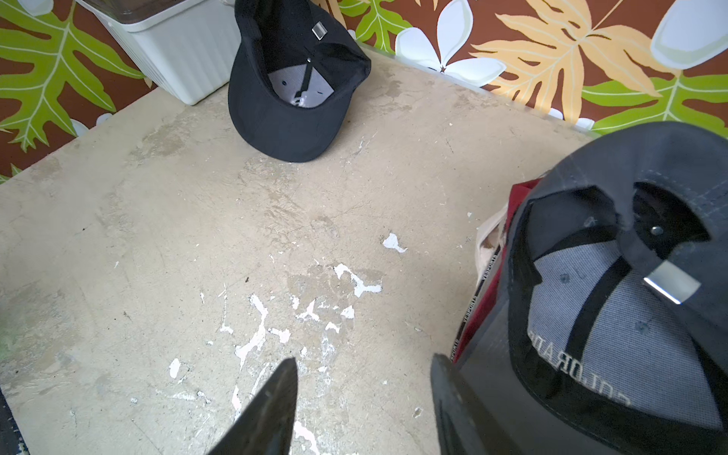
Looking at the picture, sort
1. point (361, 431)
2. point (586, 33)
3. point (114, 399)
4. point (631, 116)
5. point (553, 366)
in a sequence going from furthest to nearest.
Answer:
point (631, 116) → point (586, 33) → point (114, 399) → point (361, 431) → point (553, 366)

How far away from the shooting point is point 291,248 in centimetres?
33.1

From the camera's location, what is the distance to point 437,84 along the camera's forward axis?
1.559 feet

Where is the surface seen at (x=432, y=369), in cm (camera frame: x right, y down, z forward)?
(2.6, 5.0, 9.5)

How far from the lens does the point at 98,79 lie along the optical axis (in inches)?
18.84

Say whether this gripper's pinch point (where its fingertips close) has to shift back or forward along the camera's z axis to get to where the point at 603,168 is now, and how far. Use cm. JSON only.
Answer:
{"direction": "forward", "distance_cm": 4.6}

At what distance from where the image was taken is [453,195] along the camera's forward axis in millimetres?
359

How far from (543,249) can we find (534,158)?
9.82 inches

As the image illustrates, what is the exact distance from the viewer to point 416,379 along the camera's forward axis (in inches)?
10.15

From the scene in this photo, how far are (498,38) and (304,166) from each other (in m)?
0.38

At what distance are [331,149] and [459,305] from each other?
0.926ft

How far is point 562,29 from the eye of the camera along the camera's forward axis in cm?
37.2

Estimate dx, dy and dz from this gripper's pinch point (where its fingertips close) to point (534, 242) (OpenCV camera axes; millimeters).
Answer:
(126, -40, 92)

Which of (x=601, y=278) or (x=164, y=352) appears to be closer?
(x=601, y=278)

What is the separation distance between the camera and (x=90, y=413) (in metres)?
0.26

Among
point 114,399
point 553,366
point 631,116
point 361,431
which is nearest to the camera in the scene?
point 553,366

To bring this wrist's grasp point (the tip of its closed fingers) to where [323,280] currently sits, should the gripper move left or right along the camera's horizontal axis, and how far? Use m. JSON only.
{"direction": "left", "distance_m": 0.047}

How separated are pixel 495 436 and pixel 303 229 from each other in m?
0.31

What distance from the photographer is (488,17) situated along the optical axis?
16.36 inches

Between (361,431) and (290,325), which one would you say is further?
(290,325)

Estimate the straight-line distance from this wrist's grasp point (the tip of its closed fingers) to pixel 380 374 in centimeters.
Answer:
19.0

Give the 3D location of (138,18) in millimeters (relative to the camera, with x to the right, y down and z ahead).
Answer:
(-312, -270, 354)

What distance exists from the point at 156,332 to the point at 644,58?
2.282ft

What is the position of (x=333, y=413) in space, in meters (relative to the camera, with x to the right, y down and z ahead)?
(-0.028, 0.169, 0.248)

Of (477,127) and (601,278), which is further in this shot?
(477,127)

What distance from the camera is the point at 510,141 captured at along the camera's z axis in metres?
0.40

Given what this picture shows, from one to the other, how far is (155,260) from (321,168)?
0.25 metres
